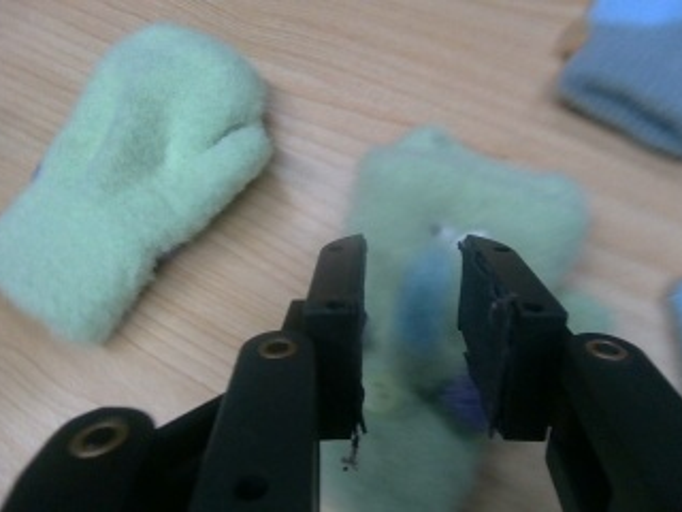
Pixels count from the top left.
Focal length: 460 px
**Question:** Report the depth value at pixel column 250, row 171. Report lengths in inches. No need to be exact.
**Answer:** 6in

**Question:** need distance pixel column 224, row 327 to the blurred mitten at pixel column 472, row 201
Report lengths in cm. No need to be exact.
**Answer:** 9cm

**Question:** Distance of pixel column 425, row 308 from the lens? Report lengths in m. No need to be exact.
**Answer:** 0.11m

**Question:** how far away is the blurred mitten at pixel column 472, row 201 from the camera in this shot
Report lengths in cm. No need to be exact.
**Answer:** 12cm

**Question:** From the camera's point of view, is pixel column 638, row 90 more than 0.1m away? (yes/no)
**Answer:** yes

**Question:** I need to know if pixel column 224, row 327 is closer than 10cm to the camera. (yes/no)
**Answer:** no

